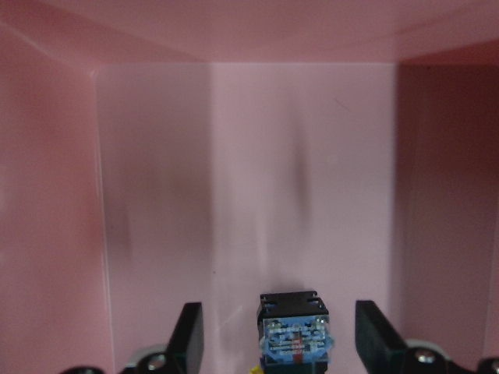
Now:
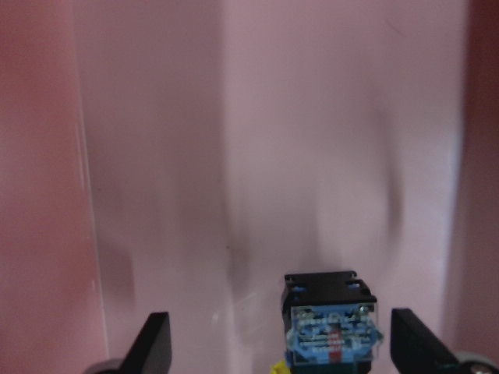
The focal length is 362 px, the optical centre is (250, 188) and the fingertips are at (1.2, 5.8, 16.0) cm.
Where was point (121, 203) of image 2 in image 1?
[129, 237]
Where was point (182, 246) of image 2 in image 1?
[179, 272]
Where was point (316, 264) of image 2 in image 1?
[285, 286]
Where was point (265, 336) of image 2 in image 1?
[245, 347]
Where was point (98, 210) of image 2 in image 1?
[110, 243]
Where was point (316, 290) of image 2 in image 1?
[284, 305]
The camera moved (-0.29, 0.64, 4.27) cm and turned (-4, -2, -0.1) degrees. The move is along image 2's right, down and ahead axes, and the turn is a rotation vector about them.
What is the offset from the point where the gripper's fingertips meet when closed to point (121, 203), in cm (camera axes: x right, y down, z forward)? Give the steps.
In image 1: (129, 237)
Lens distortion: small
Without the rotation = (129, 237) rotated by (4, 2, 0.1) degrees = (144, 211)
Parallax in x = 144 - 121 = 23 px
Pixels from centre = 144 - 250 = -106 px
Depth = (focal length · move right - pixels from centre · move ahead) / parallax = (362 · (-0.29) - (-106) · 4.27) / 23 = (-104.98 - (-452.62)) / 23 = 347.64 / 23 = 15.1 cm
Right of the camera = (x - centre x) · depth / focal length = (121 - 250) · 15.1 / 362 = -5.4 cm
Down from the camera = (y - centre y) · depth / focal length = (203 - 188) · 15.1 / 362 = 0.6 cm
From the fingertips = (right, down, depth) - fingertips = (-5.4, 0.6, 15.1) - (1.2, 5.8, 16.0) = (-6.6, -5.2, -0.9) cm
Between the fingers? no
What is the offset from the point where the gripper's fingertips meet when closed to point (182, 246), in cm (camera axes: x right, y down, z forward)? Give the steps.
In image 1: (179, 272)
Lens distortion: small, but the shift is too small to rely on once the turn is undone
Estimated depth ≈ 15.8 cm
Right of the camera = (x - centre x) · depth / focal length = (182 - 250) · 15.8 / 362 = -3.0 cm
Down from the camera = (y - centre y) · depth / focal length = (246 - 188) · 15.8 / 362 = 2.5 cm
From the fingertips = (right, down, depth) - fingertips = (-3.0, 2.5, 15.8) - (1.2, 5.8, 16.0) = (-4.2, -3.3, -0.2) cm
Between the fingers? no
